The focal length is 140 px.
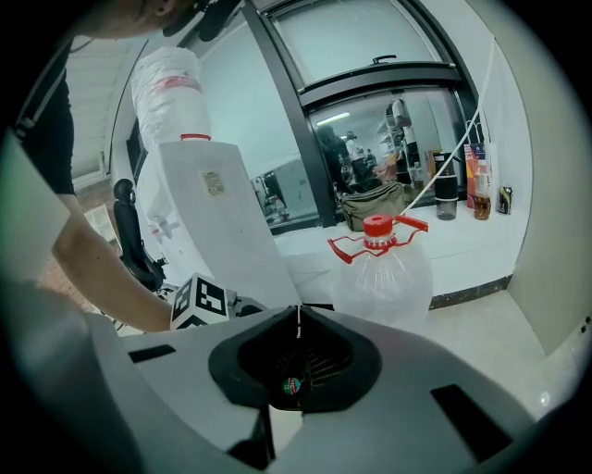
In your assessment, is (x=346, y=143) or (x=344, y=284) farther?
(x=346, y=143)

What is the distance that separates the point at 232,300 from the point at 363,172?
932 millimetres

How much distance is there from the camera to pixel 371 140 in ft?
2.237

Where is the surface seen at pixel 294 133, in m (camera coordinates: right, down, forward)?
(-0.017, -0.484, 0.575)

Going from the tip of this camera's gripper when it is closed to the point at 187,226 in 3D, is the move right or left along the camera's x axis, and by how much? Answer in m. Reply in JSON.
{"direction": "left", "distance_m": 0.230}

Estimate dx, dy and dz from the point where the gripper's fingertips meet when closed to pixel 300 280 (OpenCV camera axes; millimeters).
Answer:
(16, 151, 510)

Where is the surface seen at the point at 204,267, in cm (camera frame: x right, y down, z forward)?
(-21.7, 7.2, 28.7)

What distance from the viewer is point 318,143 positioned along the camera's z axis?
2.071 feet

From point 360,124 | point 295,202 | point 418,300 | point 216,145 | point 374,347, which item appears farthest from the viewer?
point 295,202

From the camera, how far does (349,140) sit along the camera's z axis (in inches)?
27.81

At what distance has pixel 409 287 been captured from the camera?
0.223 m

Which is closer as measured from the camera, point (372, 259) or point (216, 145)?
point (372, 259)

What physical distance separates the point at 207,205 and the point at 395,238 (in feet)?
1.417

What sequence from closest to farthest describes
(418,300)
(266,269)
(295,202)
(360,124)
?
(418,300) → (266,269) → (360,124) → (295,202)

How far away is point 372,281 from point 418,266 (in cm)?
10.5

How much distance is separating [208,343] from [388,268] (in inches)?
11.65

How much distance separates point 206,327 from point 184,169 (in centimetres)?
34.6

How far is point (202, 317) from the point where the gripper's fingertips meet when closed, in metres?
0.123

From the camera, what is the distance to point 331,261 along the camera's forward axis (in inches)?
20.60

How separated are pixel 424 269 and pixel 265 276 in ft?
1.465

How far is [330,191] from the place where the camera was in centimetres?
68.8

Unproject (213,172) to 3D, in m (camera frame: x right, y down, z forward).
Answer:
(-0.228, -0.170, 0.323)

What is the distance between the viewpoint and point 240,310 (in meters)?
0.231

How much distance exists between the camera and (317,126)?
0.663m

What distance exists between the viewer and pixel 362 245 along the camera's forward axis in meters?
0.303

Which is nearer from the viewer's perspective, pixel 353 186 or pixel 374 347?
pixel 374 347

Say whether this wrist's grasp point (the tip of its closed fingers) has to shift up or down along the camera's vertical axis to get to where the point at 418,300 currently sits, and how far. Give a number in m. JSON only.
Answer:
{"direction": "down", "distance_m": 0.076}
